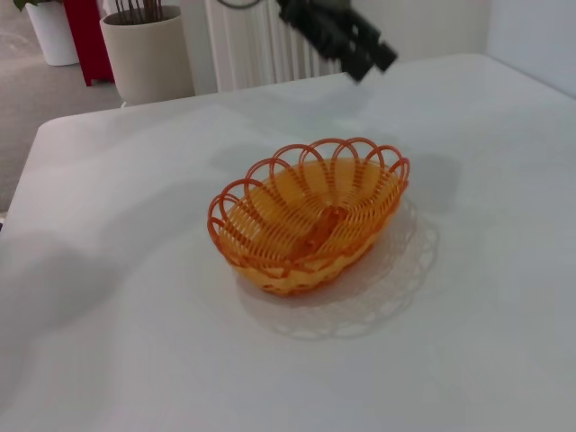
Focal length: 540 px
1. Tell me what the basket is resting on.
The basket is on a white table.
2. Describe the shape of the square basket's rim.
The basket is oval, not square, with a looped rim.
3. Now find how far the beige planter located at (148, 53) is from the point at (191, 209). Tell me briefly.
Estimated: 1361 mm.
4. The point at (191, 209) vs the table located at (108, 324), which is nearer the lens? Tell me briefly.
The table located at (108, 324), by the look of it.
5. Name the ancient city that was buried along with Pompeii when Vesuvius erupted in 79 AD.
Herculaneum was also buried by the eruption of Vesuvius in 79 AD.
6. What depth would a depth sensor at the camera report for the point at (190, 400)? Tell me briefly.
Somewhere near 296 mm.
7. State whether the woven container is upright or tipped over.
Upright
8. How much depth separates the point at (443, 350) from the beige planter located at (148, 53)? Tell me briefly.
Roughly 1370 mm.
